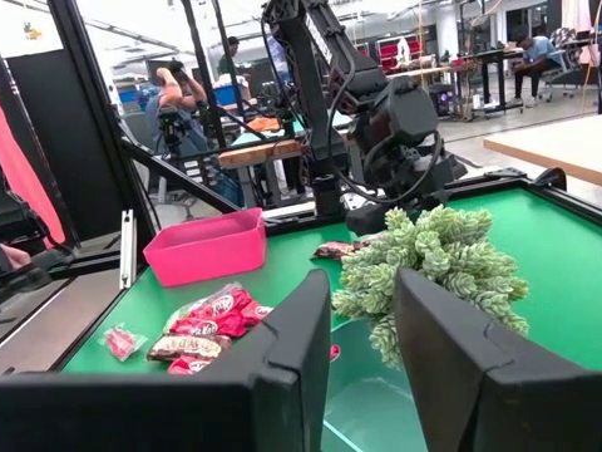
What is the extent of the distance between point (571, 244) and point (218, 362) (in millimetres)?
583

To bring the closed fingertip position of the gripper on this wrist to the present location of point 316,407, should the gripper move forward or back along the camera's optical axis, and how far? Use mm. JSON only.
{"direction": "back", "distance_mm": 33}

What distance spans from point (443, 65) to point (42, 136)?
162.23 inches

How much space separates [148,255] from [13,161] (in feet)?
11.228

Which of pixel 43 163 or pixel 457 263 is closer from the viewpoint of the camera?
pixel 457 263

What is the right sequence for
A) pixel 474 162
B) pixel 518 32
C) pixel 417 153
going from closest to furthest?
pixel 417 153 → pixel 474 162 → pixel 518 32

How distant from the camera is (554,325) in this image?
380mm

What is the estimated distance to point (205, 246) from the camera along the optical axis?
642mm

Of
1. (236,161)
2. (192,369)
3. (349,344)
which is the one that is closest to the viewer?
(349,344)

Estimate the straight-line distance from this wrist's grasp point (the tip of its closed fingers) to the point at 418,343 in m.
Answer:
0.026

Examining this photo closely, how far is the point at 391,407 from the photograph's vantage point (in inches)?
12.91

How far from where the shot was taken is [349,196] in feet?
2.716

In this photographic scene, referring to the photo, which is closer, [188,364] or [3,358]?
[188,364]

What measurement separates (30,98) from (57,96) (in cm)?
21.7

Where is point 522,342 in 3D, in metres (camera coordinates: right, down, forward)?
(0.036, 0.019, 0.064)

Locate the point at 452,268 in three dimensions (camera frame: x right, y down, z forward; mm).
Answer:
(111, 31, 294)

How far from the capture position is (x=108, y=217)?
3.716 meters

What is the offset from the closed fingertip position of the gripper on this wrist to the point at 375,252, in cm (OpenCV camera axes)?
(4.5, 0.4, 22.3)

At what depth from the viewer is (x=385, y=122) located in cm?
48.2

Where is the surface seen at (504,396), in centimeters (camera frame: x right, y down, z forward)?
(2.7, 2.3, 5.3)

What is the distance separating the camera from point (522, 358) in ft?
0.194

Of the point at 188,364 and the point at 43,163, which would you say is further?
the point at 43,163

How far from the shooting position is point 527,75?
450.7 cm

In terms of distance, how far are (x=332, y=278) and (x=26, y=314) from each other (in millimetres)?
3132

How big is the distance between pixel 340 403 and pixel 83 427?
341 millimetres

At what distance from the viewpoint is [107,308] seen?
2.113 ft

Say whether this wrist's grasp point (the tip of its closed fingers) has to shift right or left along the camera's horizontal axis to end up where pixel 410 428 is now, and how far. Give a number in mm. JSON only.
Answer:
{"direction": "right", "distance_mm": 67}
